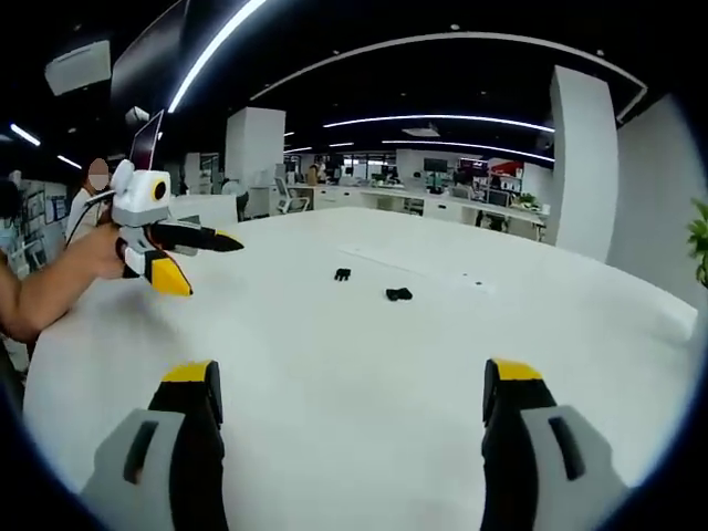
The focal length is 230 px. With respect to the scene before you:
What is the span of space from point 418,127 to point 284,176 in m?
3.311

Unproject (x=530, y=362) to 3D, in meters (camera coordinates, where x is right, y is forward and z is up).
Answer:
(0.163, 0.153, -0.091)

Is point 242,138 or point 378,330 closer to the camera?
point 378,330

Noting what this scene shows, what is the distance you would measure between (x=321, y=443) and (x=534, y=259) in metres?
0.578

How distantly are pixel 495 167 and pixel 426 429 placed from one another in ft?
20.599

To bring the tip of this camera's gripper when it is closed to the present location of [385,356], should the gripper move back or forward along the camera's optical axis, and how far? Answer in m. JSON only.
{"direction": "forward", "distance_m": 0.052}

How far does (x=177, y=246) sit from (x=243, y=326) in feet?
0.563

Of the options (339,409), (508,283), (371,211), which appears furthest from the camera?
(371,211)

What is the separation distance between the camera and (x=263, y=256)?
39.8 centimetres

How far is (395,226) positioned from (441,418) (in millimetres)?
608

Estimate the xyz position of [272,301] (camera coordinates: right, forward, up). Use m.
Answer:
(-0.092, 0.255, -0.044)

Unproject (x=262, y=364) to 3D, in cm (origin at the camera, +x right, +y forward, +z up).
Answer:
(-7.1, 16.2, -8.0)

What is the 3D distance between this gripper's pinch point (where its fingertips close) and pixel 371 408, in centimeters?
3.9

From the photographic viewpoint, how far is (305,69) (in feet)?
8.467

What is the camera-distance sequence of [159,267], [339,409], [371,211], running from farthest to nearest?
[371,211], [159,267], [339,409]

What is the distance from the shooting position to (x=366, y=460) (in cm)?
9.4

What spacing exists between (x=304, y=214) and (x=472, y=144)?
5.346 metres

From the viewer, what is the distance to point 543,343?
0.173 meters

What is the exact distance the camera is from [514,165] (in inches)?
172.93

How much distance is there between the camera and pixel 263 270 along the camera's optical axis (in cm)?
33.8

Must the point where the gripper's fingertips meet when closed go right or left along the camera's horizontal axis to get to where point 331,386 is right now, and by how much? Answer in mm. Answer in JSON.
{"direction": "left", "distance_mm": 27}

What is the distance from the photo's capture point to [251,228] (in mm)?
608

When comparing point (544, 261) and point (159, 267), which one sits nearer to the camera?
point (159, 267)

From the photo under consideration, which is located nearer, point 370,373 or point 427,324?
point 370,373

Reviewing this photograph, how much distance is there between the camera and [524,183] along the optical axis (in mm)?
4359

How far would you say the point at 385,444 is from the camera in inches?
4.11

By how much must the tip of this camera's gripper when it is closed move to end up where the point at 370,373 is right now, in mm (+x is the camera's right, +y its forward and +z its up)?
(2, 34, -28)
